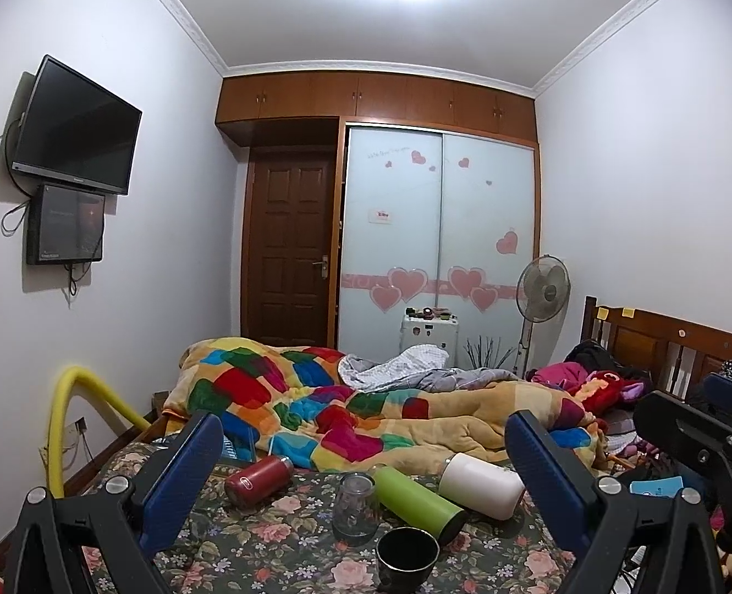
The photo places the green cup near <417, 503> at a depth of 422 mm.
The range from the camera to the spot at pixel <438, 299> is 2405 mm.
As the crow flies, the white cup near <480, 486> to the floral cloth near <276, 573> is 327 mm.
The actual distance between the dark cup near <406, 558> and the red cup near <258, 473> is close to 275 mm.
Seen from the camera, the patchwork blanket near <342, 409> lies at a depth of 940 mm.
The camera depth at the spot at pixel <423, 151> is 2302 mm.
